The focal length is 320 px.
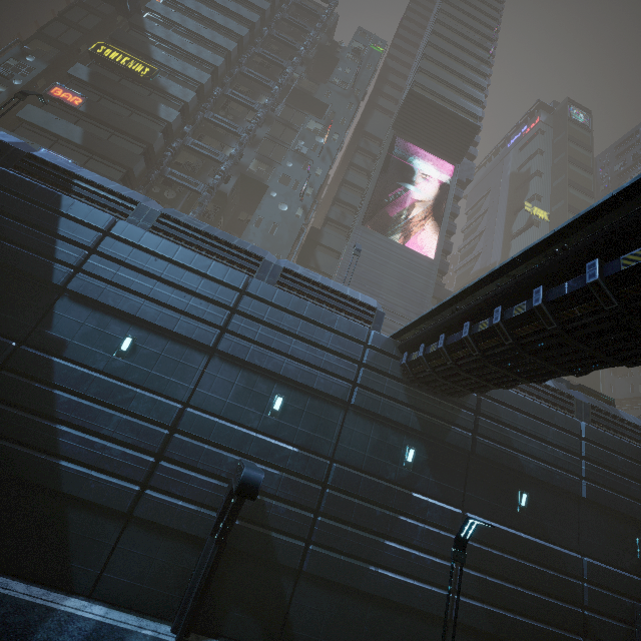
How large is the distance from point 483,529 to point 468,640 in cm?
371

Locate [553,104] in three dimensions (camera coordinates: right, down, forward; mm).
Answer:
(48453, -44910, 66688)

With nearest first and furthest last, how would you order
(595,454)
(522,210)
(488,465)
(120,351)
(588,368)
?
(588,368) < (120,351) < (488,465) < (595,454) < (522,210)

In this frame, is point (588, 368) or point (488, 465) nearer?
point (588, 368)

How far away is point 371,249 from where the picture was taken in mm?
30547

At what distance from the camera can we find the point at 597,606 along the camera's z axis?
1332 cm

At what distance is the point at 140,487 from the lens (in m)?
10.8

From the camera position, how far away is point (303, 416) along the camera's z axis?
12992mm

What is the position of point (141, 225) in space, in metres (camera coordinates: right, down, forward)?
(-7.87, -4.17, 14.12)

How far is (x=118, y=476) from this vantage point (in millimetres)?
10617

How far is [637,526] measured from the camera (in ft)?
50.4

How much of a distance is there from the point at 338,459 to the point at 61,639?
8.85 m

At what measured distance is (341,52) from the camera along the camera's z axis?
138 feet

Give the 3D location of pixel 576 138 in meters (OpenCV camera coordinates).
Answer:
(46.91, -33.32, 58.75)

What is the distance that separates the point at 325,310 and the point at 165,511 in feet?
31.1

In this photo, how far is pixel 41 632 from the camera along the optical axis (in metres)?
7.71

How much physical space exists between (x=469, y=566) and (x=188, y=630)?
407 inches

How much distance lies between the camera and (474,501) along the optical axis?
13.7m

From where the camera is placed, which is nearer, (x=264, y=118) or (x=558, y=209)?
(x=264, y=118)

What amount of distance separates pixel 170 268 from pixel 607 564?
23.4 metres

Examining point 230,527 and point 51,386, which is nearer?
point 230,527

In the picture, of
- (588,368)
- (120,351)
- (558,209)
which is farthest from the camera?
(558,209)

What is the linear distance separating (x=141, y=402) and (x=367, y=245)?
24162mm
